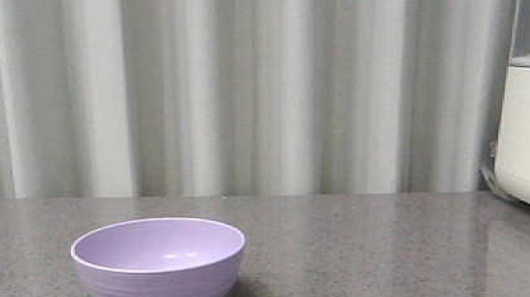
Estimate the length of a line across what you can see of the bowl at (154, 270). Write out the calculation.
True size ≈ 11.4 cm
Edge pixels: (79, 276), (239, 265)
Size in pixels = √((239 - 79)² + (276 - 265)²) = 160 px
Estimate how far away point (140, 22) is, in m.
0.829
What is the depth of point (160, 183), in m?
0.901
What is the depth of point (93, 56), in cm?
83.5
